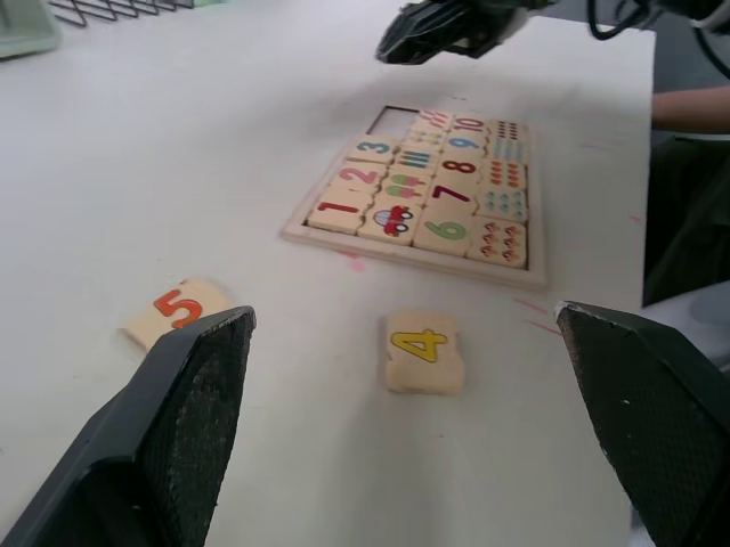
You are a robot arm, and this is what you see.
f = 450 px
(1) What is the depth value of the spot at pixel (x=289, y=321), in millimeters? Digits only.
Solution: 182
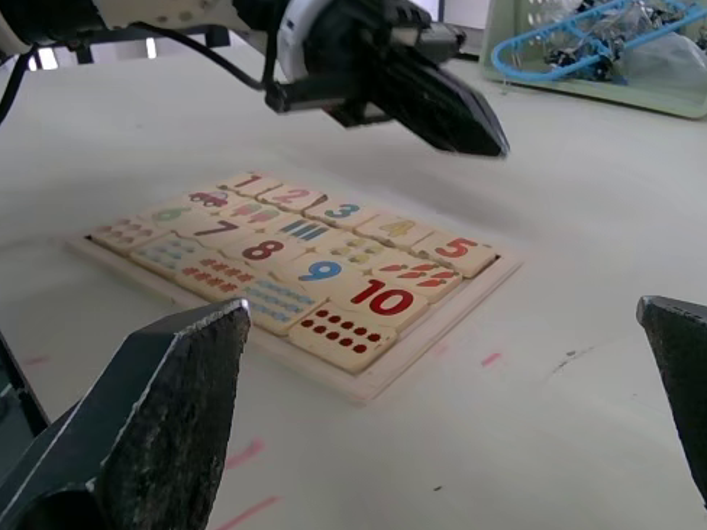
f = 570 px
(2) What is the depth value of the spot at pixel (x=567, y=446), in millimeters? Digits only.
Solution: 174
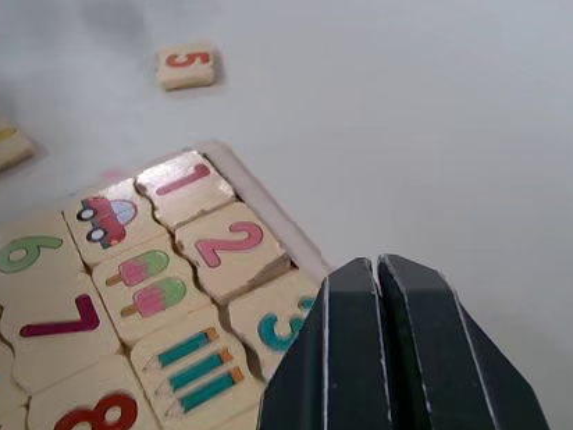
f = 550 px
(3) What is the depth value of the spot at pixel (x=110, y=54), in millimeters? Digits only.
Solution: 291
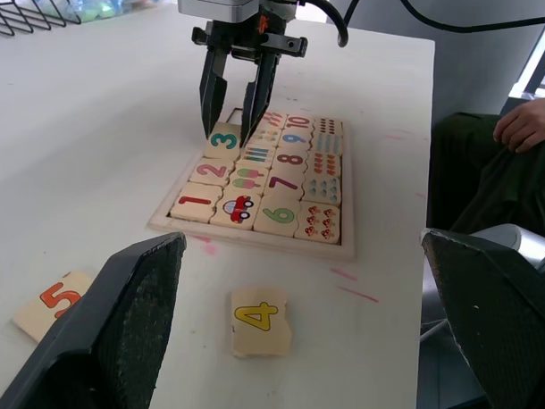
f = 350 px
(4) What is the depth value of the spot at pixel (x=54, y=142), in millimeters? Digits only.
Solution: 290
